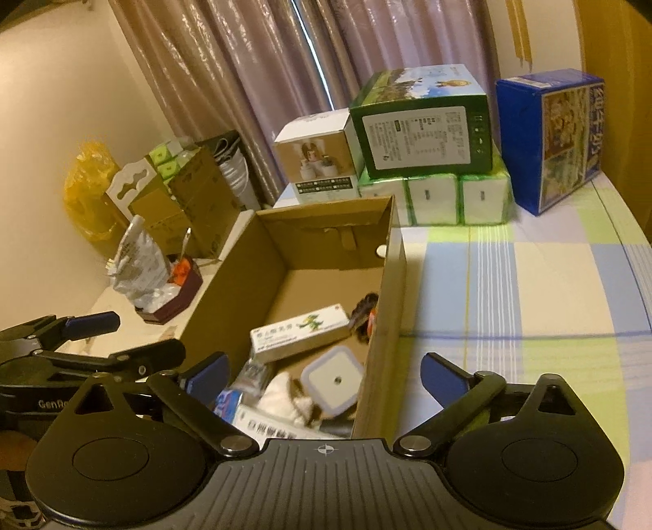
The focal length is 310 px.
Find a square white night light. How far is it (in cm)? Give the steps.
Pixel: (332, 385)
Endpoints: (312, 399), (360, 363)
Apparent size = √((360 − 312)² + (399 − 363)²) = 60 px
Actual size ≈ 6.8 cm
Depth = focal length × actual size / apparent size = 310 × 6.8 / 60 = 35.1 cm
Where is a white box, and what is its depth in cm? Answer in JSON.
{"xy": [300, 336], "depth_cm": 38.8}
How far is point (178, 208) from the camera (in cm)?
109.3
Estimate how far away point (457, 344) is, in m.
0.36
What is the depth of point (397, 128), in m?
0.40
